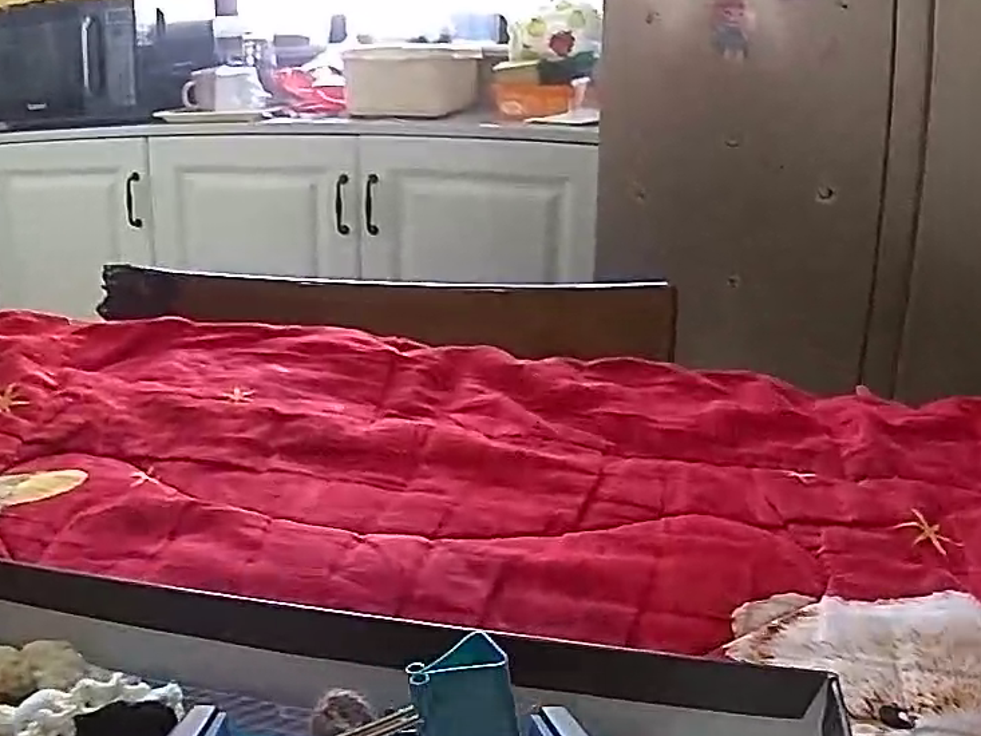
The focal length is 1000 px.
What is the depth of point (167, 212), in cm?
190.4
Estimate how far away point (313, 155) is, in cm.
176.6
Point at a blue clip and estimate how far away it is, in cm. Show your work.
Pixel: (465, 693)
Opposite edges: (421, 726), (515, 706)
Span in the image = √((515 - 421)² + (726 - 706)²) = 96 px
Real span ≈ 1.4 cm
Depth = focal length · real span / span in the image = 1000 · 1.4 / 96 = 14.6 cm
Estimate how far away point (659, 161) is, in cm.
124.7
